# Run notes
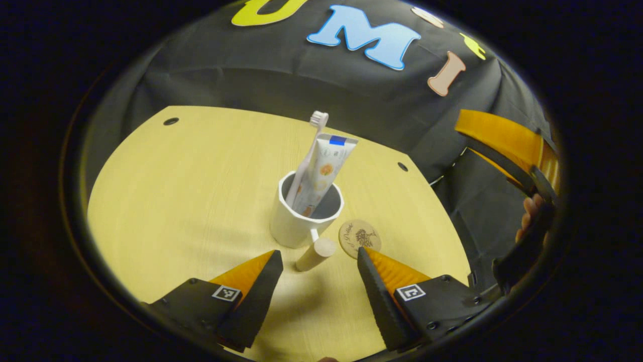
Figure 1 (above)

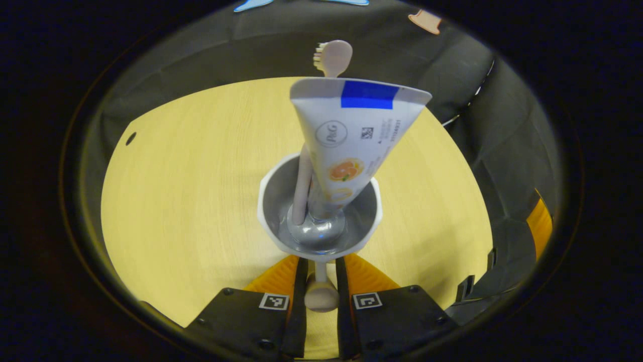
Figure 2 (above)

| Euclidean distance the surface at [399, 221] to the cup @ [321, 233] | 16 centimetres |
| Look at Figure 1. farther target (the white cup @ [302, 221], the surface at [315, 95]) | the surface at [315, 95] |
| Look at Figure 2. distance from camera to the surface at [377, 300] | 6 centimetres |
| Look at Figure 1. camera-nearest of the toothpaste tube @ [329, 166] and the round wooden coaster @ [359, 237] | the toothpaste tube |
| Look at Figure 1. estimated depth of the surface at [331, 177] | 18 centimetres |
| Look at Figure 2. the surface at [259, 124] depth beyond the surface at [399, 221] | 4 centimetres |
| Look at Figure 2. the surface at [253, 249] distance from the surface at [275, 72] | 48 centimetres |
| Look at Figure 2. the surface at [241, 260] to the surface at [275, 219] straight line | 13 centimetres |
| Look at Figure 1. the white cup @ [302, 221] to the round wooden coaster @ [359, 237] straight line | 16 centimetres |
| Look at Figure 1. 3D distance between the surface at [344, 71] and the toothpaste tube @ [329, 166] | 49 centimetres |
